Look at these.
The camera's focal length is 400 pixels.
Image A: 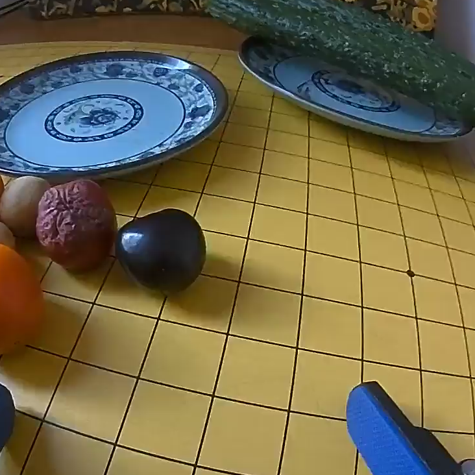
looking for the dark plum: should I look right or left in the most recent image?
Left.
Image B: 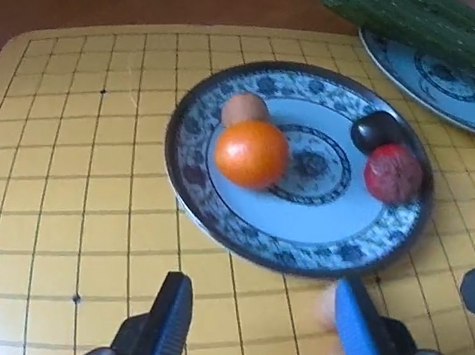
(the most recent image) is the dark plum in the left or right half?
Right.
